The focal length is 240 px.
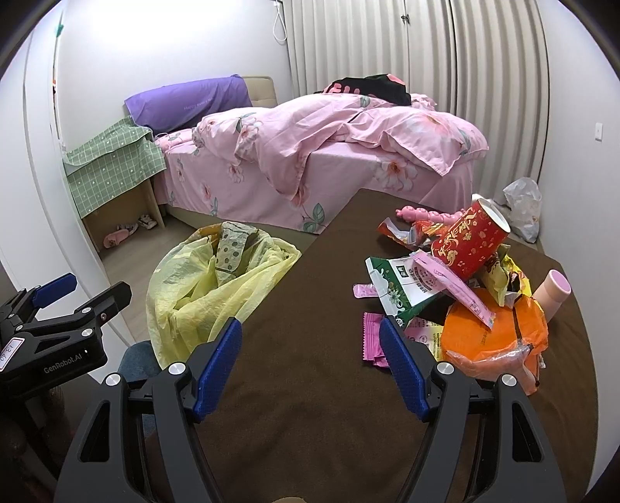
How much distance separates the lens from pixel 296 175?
2.130ft

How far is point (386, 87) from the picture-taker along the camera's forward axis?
0.662m

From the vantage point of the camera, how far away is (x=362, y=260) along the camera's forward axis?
0.316 m

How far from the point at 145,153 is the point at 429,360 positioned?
167.0cm

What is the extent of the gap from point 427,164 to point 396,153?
5.02 inches

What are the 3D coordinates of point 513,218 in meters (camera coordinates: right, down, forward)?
(1.488, -0.306, 1.263)

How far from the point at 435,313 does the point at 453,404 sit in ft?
0.733

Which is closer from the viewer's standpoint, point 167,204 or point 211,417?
point 211,417

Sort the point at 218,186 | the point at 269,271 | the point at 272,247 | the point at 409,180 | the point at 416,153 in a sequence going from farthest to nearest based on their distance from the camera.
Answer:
the point at 218,186 > the point at 409,180 > the point at 416,153 > the point at 272,247 > the point at 269,271

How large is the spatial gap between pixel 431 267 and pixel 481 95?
2175mm

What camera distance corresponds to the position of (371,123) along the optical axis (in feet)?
1.789

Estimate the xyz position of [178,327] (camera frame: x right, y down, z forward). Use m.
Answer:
(-0.159, 0.082, 0.251)

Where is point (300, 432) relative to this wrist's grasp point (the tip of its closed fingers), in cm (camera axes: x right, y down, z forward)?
(-0.9, 10.0, 2.4)

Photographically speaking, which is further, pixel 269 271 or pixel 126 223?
pixel 126 223

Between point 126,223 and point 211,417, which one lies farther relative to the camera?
point 126,223

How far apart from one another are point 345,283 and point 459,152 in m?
0.421

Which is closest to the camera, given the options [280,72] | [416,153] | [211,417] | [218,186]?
[211,417]

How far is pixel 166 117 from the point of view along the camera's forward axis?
134.2cm

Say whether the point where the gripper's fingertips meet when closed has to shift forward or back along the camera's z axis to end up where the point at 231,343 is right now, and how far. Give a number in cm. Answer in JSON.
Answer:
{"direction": "back", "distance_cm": 2.9}

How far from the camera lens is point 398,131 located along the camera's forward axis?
0.455 meters

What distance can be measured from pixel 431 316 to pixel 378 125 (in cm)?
48.0

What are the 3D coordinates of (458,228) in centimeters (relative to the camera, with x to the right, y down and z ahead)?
(15.8, -3.3, 21.9)

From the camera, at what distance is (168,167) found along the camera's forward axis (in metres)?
1.239

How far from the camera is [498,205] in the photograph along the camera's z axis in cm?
161.5

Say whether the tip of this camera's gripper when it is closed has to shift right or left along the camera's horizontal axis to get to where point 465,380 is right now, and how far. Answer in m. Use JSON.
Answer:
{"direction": "right", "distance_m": 0.052}

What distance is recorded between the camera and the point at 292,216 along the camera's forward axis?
0.780 metres

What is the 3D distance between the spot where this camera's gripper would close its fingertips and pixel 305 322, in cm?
11.5
